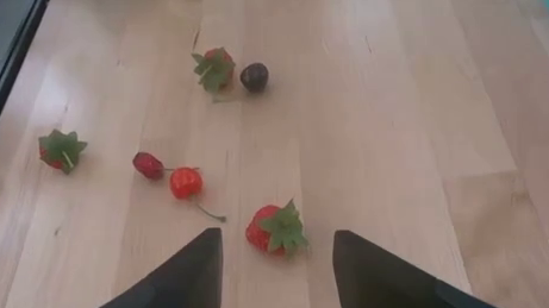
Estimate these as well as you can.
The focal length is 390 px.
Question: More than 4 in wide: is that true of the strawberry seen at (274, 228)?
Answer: Nope

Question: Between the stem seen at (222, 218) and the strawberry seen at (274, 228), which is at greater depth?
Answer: The stem

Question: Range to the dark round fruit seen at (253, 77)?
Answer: Roughly 0.326 m

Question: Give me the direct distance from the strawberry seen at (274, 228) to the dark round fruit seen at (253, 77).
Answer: Roughly 0.146 m

